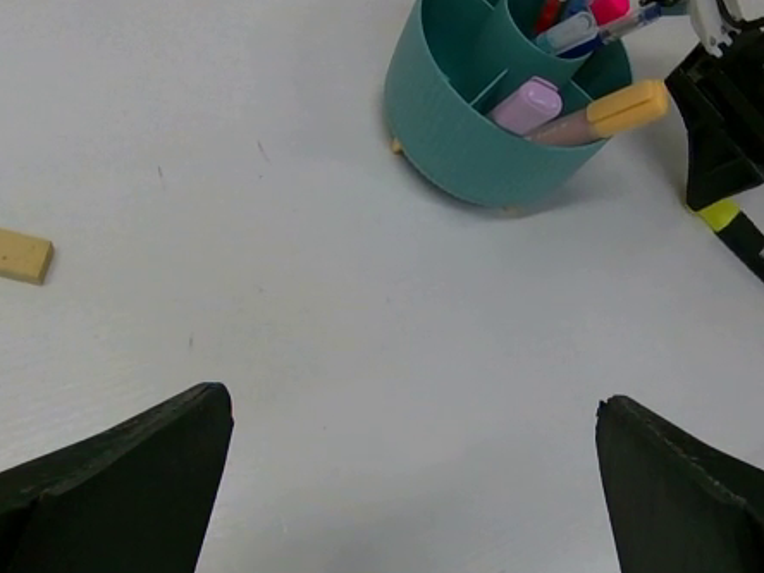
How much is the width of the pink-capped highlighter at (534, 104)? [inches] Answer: 0.8 in
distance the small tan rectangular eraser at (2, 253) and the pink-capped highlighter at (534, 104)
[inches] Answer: 11.0 in
